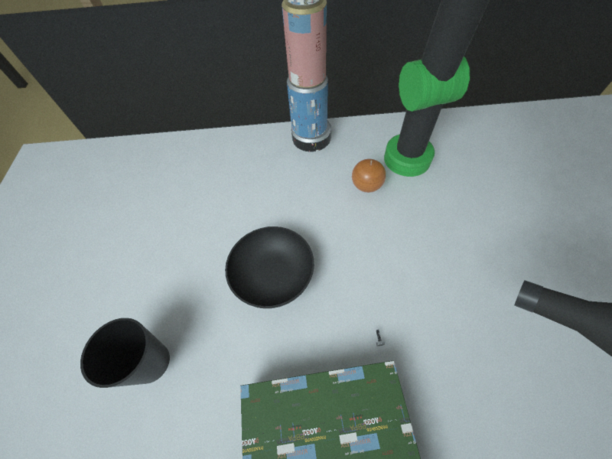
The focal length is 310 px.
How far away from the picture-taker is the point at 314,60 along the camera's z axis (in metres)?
0.498

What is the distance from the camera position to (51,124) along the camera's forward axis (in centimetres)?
194.9

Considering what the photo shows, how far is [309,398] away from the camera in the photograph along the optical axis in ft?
1.207

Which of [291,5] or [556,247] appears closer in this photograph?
[291,5]

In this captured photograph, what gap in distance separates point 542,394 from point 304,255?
37.5cm

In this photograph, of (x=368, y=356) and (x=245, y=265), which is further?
(x=245, y=265)

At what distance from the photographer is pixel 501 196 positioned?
580mm

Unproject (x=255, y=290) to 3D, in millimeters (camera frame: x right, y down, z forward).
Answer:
(-82, 98, 499)

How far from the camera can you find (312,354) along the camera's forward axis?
450 mm

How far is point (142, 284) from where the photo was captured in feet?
1.704

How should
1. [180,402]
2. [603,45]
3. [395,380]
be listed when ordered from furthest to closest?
1. [603,45]
2. [180,402]
3. [395,380]

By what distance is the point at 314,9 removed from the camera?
44.0cm

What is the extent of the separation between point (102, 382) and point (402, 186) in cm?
55.8

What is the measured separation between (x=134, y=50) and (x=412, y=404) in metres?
0.919

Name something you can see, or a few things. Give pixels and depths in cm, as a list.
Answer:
- bowl [269, 267]: 52.0 cm
- cup [123, 355]: 43.5 cm
- can [308, 109]: 56.9 cm

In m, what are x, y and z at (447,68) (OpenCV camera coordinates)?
(0.199, -0.228, 0.437)

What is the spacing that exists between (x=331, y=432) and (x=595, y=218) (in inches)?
22.73

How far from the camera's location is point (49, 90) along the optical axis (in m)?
0.807
